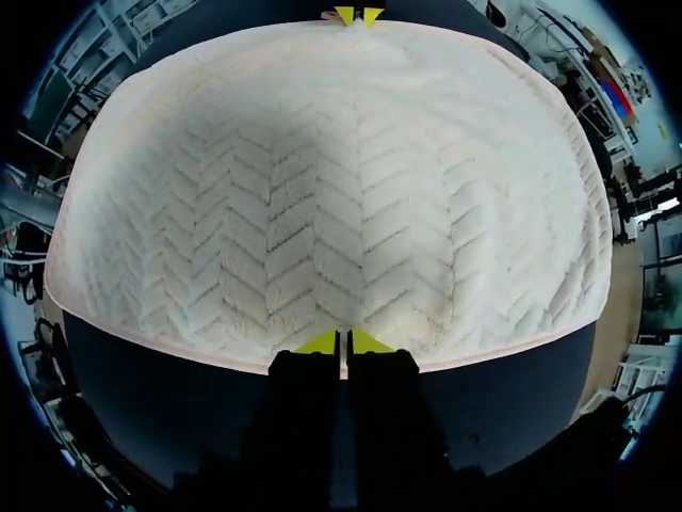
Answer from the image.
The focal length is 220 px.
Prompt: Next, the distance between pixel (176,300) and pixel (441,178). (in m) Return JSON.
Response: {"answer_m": 0.182}

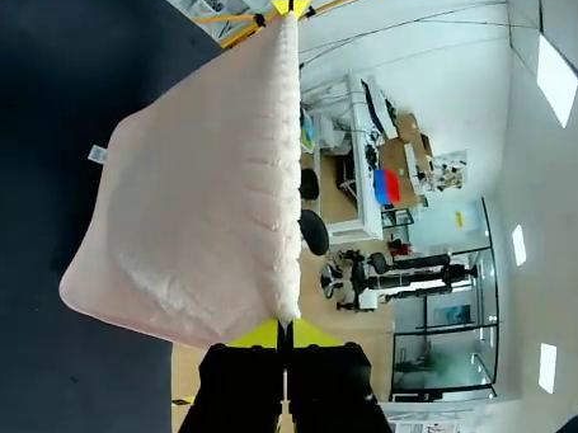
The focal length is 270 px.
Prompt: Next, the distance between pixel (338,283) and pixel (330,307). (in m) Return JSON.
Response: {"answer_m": 0.260}

